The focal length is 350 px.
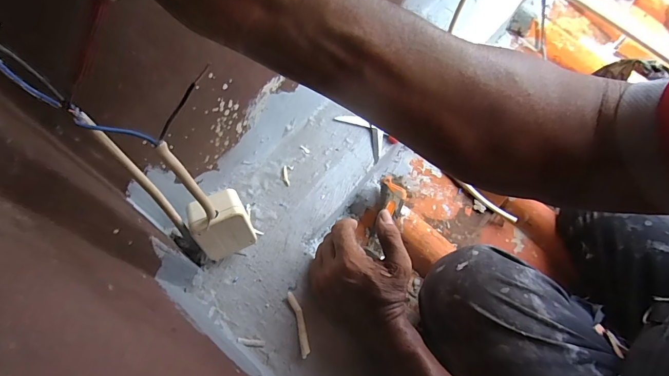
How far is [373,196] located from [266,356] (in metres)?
0.271

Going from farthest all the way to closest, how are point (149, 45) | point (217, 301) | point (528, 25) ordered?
point (528, 25) → point (217, 301) → point (149, 45)

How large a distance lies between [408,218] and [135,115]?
0.387m

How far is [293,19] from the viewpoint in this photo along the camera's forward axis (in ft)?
0.600

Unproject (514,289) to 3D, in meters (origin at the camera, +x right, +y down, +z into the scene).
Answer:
(0.190, 0.107, 0.366)

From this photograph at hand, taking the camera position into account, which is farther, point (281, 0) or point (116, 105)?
point (116, 105)

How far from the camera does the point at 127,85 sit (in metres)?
0.276

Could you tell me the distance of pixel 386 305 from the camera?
1.255 ft

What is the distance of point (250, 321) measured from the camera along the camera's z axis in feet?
1.339

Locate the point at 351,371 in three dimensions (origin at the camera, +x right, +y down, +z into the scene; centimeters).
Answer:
(2.0, 20.7, 39.6)

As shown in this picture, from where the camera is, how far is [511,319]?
351 mm

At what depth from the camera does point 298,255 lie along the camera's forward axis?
455 mm

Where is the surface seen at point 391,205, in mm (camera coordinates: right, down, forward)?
(85, 27, 524)

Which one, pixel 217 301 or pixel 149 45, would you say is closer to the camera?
pixel 149 45

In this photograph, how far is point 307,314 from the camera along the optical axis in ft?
1.389

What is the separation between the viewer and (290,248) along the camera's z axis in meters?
0.457

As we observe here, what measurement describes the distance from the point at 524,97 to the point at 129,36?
0.276m

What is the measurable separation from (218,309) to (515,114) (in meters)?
0.361

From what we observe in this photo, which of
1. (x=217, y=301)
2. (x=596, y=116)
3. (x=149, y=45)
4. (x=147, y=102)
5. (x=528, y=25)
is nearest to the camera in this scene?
(x=596, y=116)

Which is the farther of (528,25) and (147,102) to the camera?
(528,25)

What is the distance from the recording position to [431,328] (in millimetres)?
387

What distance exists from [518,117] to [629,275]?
0.378 meters

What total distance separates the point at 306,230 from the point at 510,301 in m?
0.254
